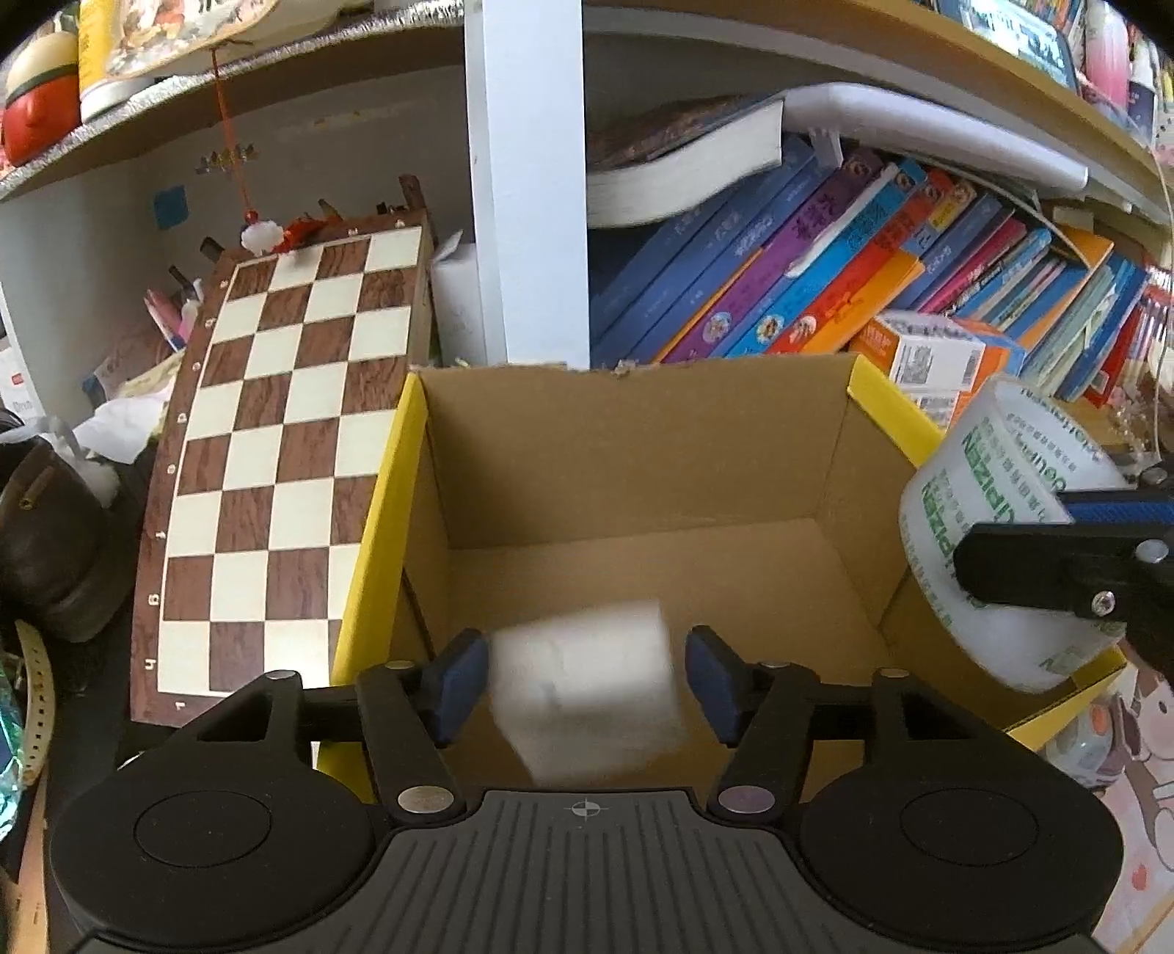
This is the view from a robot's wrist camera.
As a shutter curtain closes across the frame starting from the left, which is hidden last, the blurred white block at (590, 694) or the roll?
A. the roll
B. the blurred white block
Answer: A
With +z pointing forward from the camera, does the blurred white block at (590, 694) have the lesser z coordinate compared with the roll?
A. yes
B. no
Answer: B
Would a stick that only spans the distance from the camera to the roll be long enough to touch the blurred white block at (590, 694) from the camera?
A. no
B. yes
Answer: A
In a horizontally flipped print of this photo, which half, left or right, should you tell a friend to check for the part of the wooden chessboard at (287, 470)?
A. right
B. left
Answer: A
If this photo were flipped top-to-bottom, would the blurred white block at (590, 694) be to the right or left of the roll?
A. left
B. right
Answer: A
